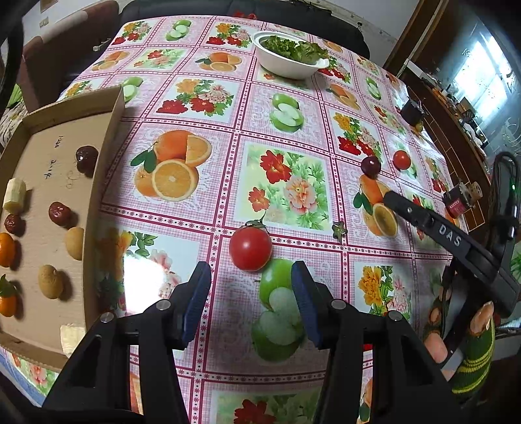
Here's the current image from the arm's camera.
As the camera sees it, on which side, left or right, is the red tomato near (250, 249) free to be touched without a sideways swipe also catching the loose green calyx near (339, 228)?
left

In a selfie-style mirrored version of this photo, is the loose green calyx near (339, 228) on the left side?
yes

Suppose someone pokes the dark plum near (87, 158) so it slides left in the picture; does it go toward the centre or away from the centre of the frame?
away from the centre

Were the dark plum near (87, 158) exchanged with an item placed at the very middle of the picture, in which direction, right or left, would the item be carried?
left

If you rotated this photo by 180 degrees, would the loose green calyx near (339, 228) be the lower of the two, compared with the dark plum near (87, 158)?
no

